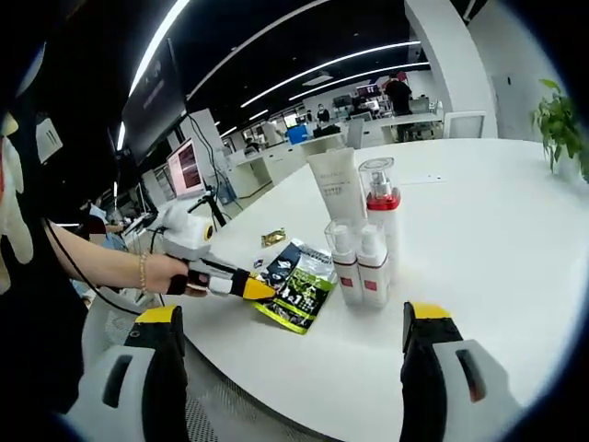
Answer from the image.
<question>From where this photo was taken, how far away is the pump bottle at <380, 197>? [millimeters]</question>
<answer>Seen from the camera, the pump bottle at <380, 197> lies at a depth of 196 mm.</answer>
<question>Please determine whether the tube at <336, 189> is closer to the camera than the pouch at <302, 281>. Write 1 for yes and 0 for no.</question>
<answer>1</answer>
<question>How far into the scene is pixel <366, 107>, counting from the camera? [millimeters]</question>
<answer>The distance between the lens and pixel <366, 107> is 4121 mm.</answer>
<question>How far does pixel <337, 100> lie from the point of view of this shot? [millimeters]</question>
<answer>Pixel <337, 100> has a depth from the camera of 4542 mm.</answer>
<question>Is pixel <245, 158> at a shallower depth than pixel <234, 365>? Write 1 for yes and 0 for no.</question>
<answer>0</answer>
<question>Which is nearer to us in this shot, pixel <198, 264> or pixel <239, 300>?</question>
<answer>Between pixel <198, 264> and pixel <239, 300>, the one closer to the camera is pixel <198, 264>.</answer>
